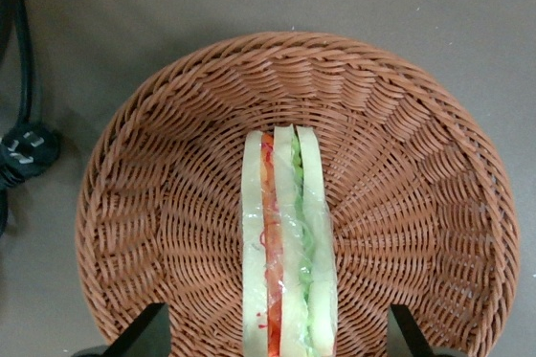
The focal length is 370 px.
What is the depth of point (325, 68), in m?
0.228
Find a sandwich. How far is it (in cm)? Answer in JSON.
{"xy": [288, 247], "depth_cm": 20.1}
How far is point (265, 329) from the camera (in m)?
0.180
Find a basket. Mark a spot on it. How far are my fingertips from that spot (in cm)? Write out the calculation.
Where the fingertips would meet: pixel (281, 309), depth ≈ 16.3 cm
Basket: pixel (173, 223), depth ≈ 28.9 cm
Forward = object depth - fingertip depth = 28.9 - 16.3 = 12.6 cm
Right of the fingertips ≈ -9.3 cm
Down from the fingertips ≈ -2.7 cm
Distance = √(forward² + right² + down²) = √(12.6² + (-9.3)² + (-2.7)²) = 15.9 cm
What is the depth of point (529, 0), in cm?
25.7
